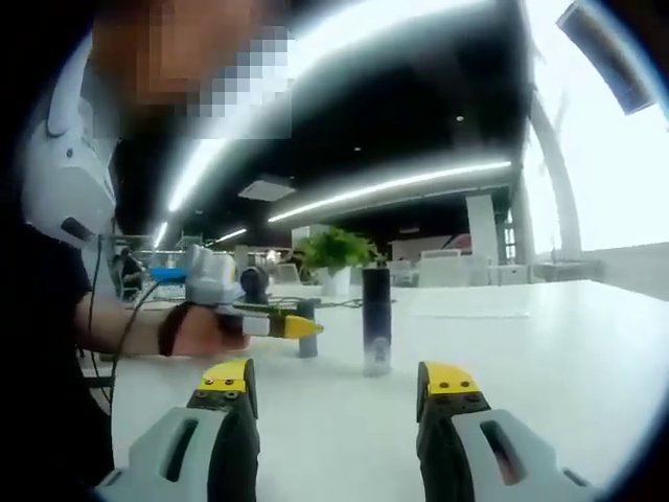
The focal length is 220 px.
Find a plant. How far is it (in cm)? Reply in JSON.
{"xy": [332, 250], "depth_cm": 93.6}
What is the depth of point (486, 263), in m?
1.14
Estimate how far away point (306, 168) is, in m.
3.45
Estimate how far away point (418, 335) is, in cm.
36.2
